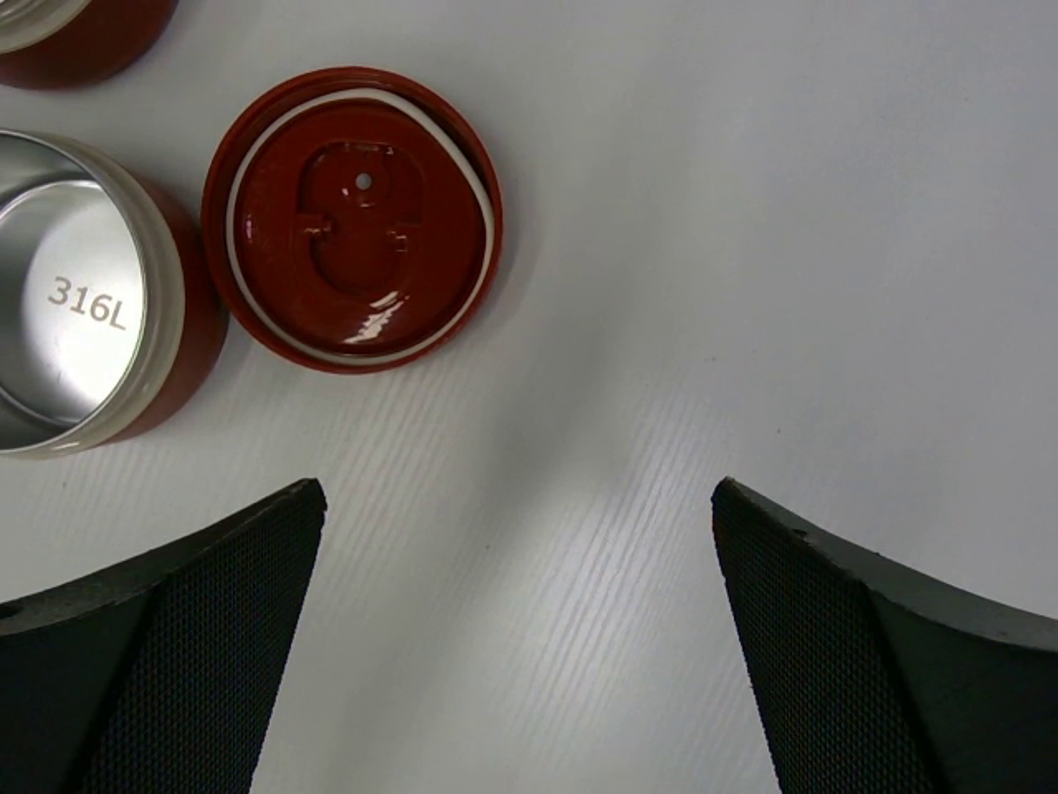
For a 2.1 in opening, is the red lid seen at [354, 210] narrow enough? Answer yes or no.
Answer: no
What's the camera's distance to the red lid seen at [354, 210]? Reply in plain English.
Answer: 10.1 in.
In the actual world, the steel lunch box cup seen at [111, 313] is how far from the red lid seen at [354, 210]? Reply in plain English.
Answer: I get 4.2 in.
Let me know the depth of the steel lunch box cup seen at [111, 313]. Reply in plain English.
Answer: Its depth is about 10.2 in.
